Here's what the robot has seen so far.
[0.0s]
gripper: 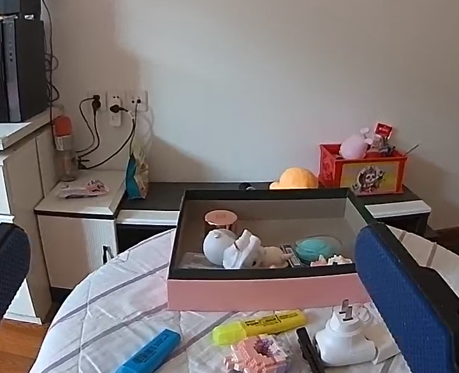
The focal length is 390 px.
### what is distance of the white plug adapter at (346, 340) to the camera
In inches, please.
13.9 inches

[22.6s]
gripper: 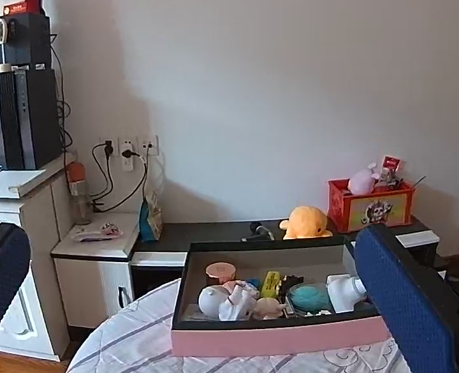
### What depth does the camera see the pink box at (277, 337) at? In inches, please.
18.7 inches

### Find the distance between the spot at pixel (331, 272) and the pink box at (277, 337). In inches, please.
9.2 inches

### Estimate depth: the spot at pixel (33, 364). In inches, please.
51.4 inches

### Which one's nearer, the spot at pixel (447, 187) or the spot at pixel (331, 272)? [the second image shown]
the spot at pixel (331, 272)

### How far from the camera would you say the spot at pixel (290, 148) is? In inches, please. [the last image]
65.8 inches

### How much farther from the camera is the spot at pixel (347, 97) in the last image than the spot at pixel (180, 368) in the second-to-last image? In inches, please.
49.8 inches

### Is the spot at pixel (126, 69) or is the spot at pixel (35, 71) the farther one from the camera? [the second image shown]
the spot at pixel (126, 69)

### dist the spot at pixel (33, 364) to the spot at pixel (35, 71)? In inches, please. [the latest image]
45.4 inches

